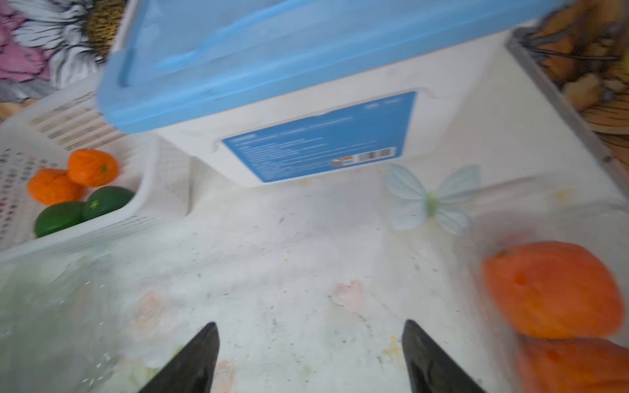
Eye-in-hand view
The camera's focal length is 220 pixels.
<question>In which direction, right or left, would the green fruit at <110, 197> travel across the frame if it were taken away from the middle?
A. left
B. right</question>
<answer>A</answer>
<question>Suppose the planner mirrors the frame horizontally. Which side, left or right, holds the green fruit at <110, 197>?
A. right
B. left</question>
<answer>A</answer>
